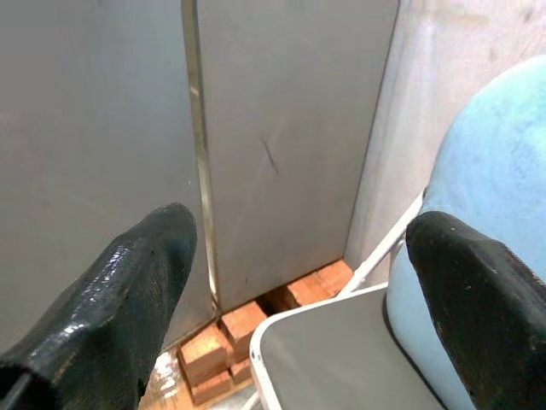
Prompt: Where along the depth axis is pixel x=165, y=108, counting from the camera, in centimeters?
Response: around 52.5cm

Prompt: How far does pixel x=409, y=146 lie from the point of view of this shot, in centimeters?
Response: around 76.0cm

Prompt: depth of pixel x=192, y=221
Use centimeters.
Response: around 10.3cm

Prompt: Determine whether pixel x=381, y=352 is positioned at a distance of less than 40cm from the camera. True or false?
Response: false

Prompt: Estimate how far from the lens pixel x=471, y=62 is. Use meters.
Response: around 0.590m

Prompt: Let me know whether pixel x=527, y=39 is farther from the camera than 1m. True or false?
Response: false

